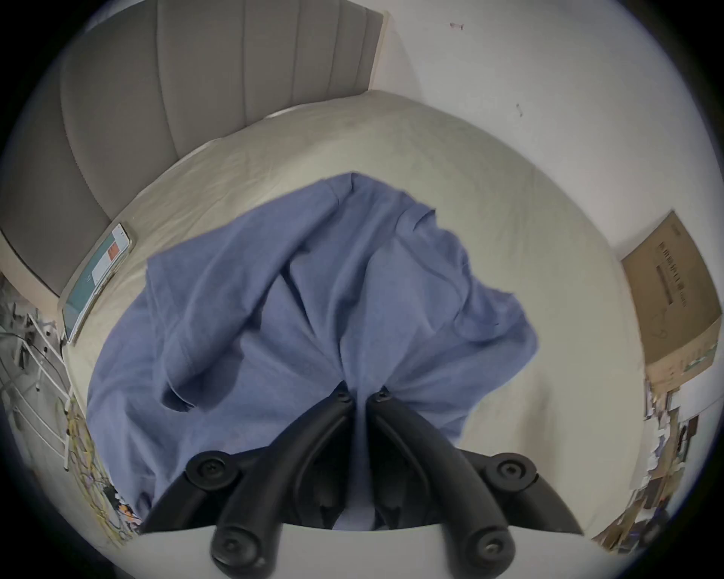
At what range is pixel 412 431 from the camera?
63 mm

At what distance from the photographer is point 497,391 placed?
157 mm

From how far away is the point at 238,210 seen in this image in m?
0.196

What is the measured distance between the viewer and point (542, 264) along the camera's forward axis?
252mm

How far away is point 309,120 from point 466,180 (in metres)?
0.327

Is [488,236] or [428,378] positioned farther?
[488,236]

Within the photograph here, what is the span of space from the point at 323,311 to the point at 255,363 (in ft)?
0.212

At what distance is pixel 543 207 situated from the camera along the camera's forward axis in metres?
0.359

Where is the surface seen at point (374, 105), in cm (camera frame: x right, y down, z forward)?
(3.4, -52.2, 45.6)

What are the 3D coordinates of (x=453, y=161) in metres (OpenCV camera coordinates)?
(0.172, -0.246, 0.337)

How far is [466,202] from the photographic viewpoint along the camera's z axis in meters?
0.272

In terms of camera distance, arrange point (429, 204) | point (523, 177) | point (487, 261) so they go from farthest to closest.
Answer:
point (523, 177) > point (429, 204) > point (487, 261)

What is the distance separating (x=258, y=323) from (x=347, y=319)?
7.0 centimetres

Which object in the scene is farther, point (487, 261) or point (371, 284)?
point (487, 261)

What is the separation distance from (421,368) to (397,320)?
1.52 inches

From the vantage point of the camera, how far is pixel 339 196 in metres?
0.211

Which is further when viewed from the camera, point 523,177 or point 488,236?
point 523,177

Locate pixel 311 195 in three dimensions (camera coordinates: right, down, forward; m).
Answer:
(-0.054, -0.102, 0.210)

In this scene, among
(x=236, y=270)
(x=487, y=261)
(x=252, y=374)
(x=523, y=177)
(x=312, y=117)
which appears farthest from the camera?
(x=523, y=177)

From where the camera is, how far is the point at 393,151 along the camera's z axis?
12.02 inches

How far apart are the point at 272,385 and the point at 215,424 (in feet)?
0.183

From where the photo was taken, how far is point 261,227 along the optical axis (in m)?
0.181

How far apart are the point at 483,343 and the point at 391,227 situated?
134 millimetres
